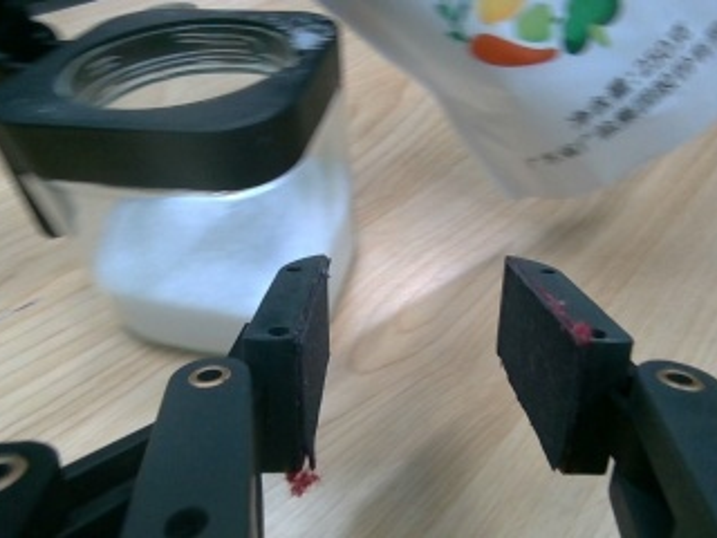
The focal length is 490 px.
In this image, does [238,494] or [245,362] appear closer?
[238,494]

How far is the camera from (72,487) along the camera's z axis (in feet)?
0.187

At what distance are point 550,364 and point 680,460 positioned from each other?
0.029 metres

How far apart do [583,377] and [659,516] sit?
0.021m

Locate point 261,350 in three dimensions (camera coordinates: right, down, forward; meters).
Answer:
(-0.014, 0.012, 0.069)

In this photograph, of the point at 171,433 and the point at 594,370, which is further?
the point at 594,370

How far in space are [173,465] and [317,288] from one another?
0.145 ft

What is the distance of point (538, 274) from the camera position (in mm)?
100

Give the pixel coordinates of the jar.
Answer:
(220, 225)

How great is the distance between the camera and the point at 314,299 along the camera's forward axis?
0.279 ft

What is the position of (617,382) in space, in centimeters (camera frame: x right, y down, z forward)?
(4.2, 1.8, 7.7)

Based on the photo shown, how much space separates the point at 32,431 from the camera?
149 millimetres

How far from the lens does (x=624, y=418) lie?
0.245 feet

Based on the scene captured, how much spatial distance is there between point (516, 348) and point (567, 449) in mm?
27

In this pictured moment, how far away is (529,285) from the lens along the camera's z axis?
0.306 ft

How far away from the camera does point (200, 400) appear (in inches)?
2.38

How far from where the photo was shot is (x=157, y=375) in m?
0.189

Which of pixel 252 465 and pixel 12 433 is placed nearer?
pixel 252 465
